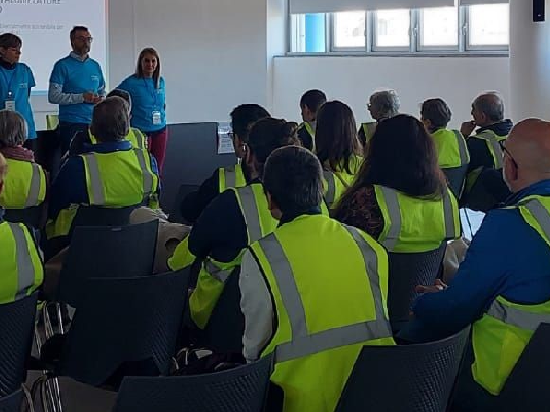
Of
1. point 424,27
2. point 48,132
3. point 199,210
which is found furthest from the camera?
point 424,27

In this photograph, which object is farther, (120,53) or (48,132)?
(120,53)

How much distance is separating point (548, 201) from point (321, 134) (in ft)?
6.55

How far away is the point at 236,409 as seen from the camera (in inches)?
110

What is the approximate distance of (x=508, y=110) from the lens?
1458cm

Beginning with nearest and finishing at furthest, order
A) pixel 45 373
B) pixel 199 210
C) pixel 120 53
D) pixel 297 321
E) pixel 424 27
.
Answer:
pixel 297 321
pixel 45 373
pixel 199 210
pixel 120 53
pixel 424 27

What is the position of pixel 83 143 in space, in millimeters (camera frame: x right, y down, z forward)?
(-1119, -369, 6767)

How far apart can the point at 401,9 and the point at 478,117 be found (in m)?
9.02

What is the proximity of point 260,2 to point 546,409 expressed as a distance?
1191cm

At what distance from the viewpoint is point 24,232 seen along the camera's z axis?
3647 millimetres

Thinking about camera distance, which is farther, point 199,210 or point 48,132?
point 48,132

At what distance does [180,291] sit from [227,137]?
9016 millimetres

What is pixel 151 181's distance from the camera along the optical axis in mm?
5942

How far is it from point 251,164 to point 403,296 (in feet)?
3.17

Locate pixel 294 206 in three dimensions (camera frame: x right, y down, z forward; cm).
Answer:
(6, 0, 327)

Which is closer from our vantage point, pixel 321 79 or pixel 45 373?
pixel 45 373

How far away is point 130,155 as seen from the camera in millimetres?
5672

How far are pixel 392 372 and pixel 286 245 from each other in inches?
18.2

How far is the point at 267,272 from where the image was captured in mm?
3100

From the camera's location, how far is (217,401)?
274cm

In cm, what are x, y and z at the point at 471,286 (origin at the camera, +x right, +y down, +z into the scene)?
(56, 23, 327)

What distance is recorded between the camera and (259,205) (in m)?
4.03

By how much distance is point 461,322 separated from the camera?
332 cm
